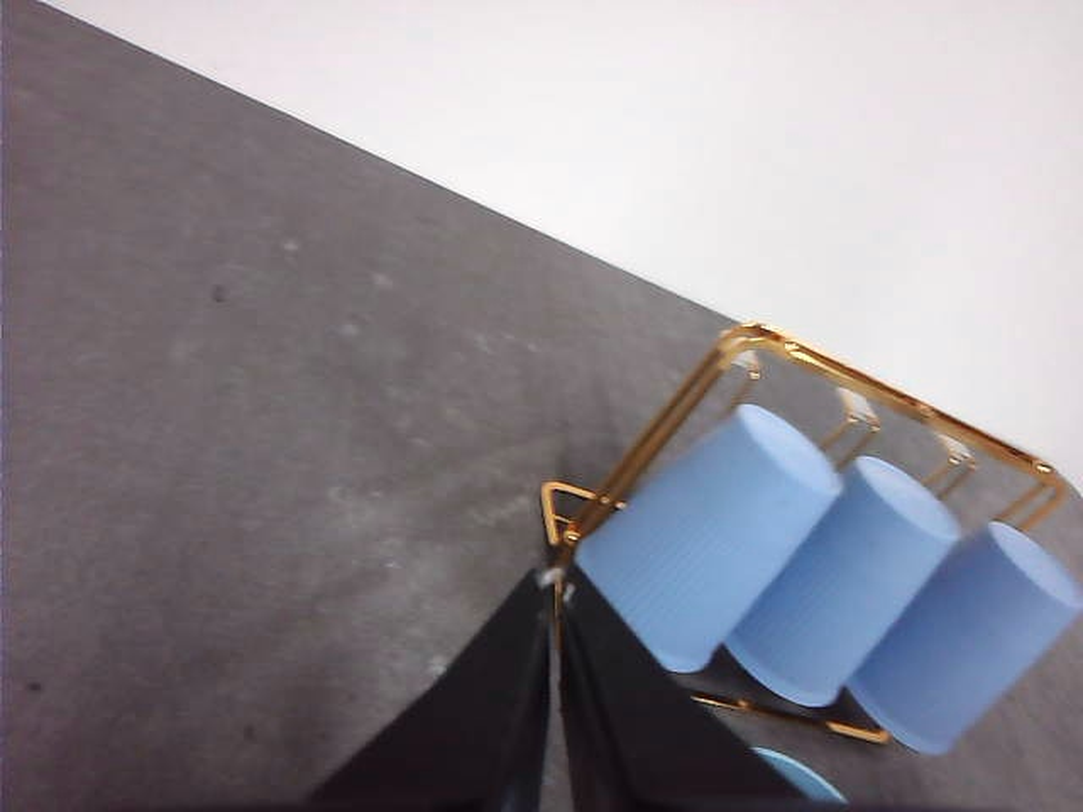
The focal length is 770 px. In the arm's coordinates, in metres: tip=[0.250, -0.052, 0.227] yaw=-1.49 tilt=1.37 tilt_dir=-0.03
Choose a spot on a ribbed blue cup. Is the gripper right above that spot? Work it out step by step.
Ribbed blue cup: pixel (682, 559)
Spot straight below the gripper: below the image
Offset right in the image ≈ 0.118 m
Offset up in the image ≈ 0.159 m
Image right, in the arm's axes = (cos(yaw), sin(yaw)) = (cos(-1.49), sin(-1.49)) = (0.081, -0.997)
Image up, in the arm's axes = (-sin(yaw), cos(yaw)) = (0.997, 0.081)
Move = offset right · image right + offset up · image up = 0.118 · (0.081, -0.997) + 0.159 · (0.997, 0.081) = (0.168, -0.105) m
New position = tip + move = (0.250, -0.052) + (0.168, -0.105) = (0.418, -0.157) m
Length of the move = √(0.168² + (-0.105)²) = 0.198 m
Lined up (within 0.02 m)? 0.198 ≥ 0.02, so no
